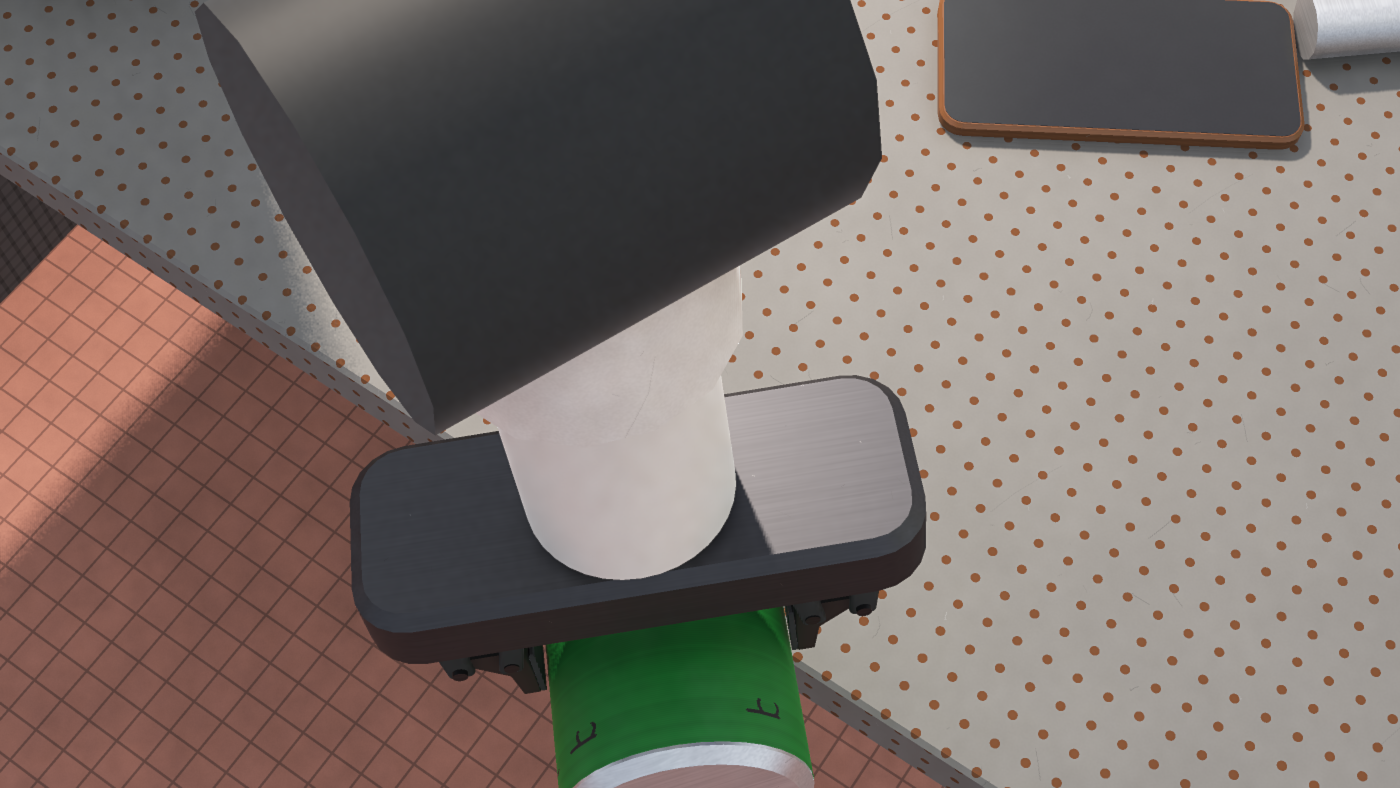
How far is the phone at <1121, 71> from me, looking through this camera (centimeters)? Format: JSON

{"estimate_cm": 75.8}

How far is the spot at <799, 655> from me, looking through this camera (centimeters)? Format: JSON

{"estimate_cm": 65.6}

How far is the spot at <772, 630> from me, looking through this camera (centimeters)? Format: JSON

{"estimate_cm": 55.2}

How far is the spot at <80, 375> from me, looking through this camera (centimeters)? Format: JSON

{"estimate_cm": 149.2}

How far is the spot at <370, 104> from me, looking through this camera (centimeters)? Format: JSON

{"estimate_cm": 32.6}

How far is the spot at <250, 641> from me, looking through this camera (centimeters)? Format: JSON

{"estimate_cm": 139.3}

